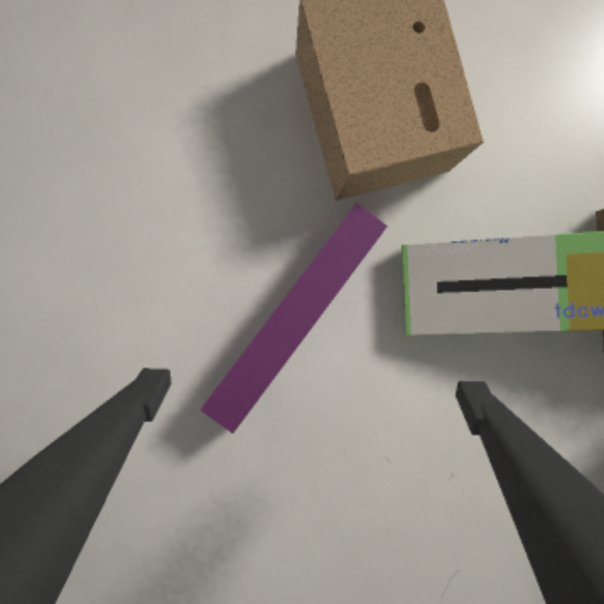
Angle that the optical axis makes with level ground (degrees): 86
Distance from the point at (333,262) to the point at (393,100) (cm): 7.3
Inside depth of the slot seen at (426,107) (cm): 0.4
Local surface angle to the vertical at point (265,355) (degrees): 90
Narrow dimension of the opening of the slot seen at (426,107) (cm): 0.7
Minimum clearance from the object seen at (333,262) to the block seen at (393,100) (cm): 0.7
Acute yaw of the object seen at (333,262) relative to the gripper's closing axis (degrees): 55
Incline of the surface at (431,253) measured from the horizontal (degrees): 18
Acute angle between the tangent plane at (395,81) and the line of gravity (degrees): 90
